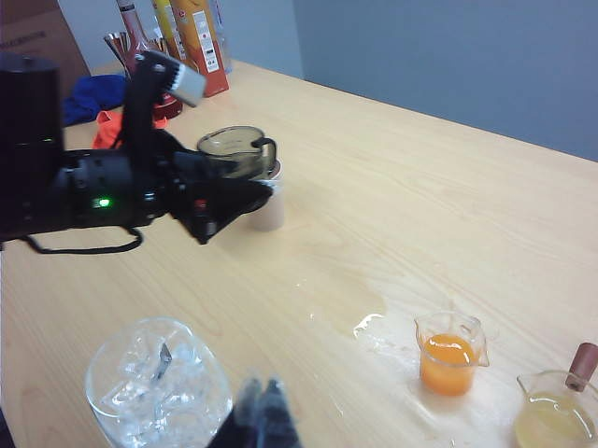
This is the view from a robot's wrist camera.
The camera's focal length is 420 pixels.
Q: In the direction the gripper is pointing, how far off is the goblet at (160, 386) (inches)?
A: Still 4.3in.
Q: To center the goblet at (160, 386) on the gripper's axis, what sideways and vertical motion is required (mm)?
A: To line the gripper up with the goblet at (160, 386) in its own frame, it should move 83mm left and 144mm down.
